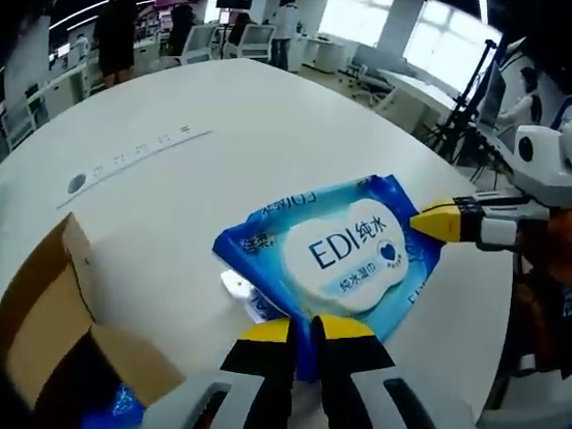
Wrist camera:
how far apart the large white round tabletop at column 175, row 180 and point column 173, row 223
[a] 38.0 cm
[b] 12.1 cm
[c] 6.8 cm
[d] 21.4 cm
c
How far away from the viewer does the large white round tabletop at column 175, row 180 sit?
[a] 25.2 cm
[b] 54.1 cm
a
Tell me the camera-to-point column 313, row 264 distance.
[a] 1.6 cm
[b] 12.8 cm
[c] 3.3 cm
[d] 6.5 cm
b
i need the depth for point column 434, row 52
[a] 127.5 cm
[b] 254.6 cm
b
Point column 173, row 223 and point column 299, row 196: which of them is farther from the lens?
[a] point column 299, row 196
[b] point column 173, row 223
b
